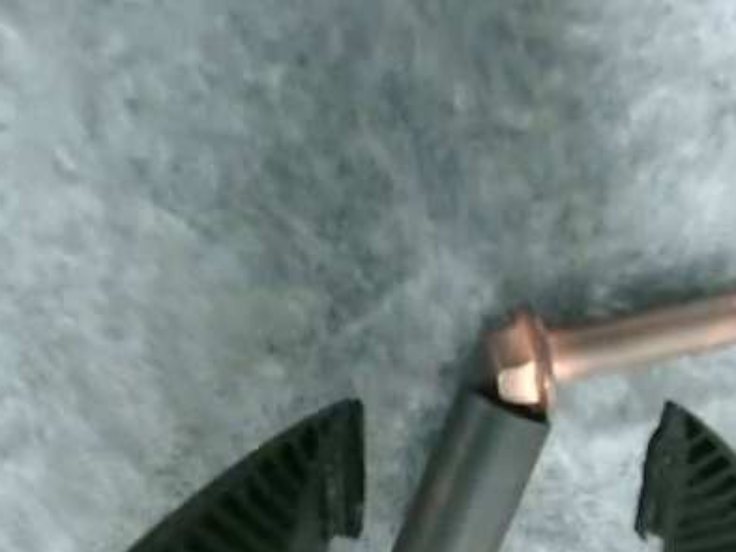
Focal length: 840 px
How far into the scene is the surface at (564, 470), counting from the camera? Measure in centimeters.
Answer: The depth is 16 cm.
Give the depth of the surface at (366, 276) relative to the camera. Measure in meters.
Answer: The depth is 0.16 m.
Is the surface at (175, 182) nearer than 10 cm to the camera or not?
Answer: No
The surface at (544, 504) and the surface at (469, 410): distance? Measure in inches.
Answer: Looks like 1 in.
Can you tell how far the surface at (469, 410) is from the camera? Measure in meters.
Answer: Close to 0.14 m.
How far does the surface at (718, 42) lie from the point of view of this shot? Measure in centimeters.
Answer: Its depth is about 15 cm.
